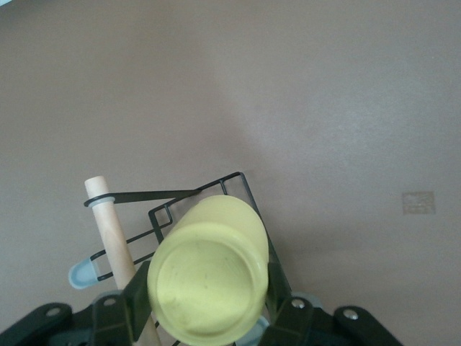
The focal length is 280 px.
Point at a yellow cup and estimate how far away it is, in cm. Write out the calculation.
Position in the image: (207, 277)
Edges: (148, 270), (266, 270)
Size in the image = 266 - 148 = 118 px
Physical size: about 5.4 cm
Distance = focal length * physical size / size in the image = 280 * 5.4 / 118 = 12.8 cm
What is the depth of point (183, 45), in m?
0.356
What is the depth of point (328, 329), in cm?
10.4
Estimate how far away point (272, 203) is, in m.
0.321
